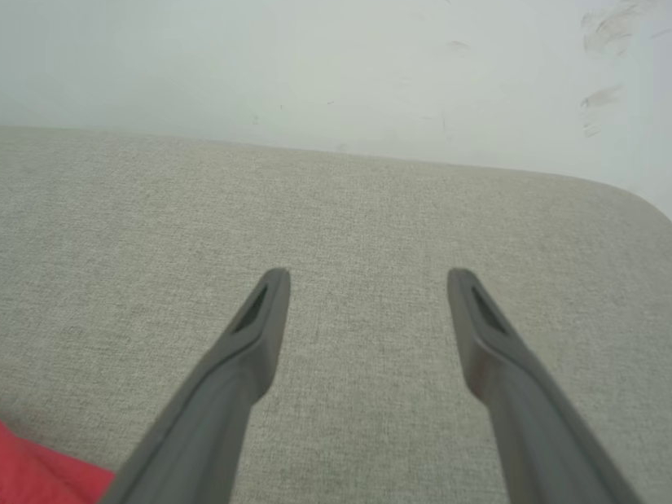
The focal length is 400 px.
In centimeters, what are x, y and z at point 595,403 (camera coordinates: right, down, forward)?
(14.2, 8.3, 20.4)

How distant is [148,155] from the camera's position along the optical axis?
1.255ft

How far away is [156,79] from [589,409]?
0.62 meters

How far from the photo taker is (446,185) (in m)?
0.37

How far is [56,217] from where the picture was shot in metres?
0.30

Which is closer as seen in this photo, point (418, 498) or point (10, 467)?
point (10, 467)

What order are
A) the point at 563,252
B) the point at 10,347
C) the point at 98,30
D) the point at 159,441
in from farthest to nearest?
the point at 98,30 → the point at 563,252 → the point at 10,347 → the point at 159,441

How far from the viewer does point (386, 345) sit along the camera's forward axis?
0.740 ft

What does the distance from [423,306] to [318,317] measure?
0.07 m

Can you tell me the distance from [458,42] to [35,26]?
55.5cm

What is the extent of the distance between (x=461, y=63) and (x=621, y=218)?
11.32 inches

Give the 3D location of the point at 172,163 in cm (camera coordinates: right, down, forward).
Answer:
(-14.8, -8.1, 37.2)

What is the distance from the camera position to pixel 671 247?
31.5cm

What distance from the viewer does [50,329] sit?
226mm

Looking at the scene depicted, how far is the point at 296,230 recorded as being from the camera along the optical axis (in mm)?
295

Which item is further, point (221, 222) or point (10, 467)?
point (221, 222)

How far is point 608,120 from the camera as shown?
0.53m

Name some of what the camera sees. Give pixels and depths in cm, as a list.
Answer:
- scuffed white wall [334,41]: 50.9 cm
